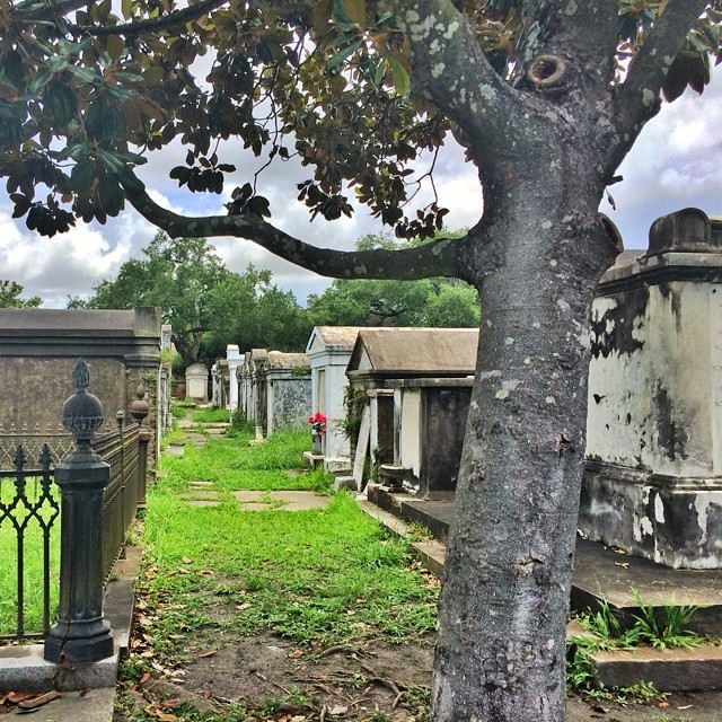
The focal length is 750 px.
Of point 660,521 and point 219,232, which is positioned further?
point 660,521

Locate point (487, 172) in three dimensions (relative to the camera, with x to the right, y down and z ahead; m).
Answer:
(0.47, -0.71, 2.81)

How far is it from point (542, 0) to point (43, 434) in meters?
9.13

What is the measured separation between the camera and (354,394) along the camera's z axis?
11758 mm

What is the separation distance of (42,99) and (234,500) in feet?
26.5

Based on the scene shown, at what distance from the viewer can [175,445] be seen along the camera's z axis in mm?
17078

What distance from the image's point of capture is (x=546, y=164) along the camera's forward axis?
2.71 metres

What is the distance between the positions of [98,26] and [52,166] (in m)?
0.78

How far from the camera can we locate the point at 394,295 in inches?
1855

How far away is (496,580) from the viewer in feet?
8.41

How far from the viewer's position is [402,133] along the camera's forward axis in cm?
598

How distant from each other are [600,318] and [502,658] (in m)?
4.25

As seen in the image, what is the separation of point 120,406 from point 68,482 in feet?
23.5

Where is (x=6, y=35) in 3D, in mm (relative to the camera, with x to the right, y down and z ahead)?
(-1559, -1430, 3303)

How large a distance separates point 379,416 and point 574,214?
7928 mm

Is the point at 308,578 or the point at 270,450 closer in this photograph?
the point at 308,578

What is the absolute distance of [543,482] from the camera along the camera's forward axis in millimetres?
2594

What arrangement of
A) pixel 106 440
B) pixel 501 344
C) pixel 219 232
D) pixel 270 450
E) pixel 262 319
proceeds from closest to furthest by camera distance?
pixel 501 344 → pixel 219 232 → pixel 106 440 → pixel 270 450 → pixel 262 319

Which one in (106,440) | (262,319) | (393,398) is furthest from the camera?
(262,319)

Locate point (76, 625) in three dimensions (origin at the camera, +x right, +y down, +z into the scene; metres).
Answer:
(-1.39, 1.29, 3.67)

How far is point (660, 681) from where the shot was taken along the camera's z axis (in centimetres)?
403

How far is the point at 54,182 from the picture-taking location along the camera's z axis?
4.19 m

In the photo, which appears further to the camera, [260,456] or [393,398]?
[260,456]
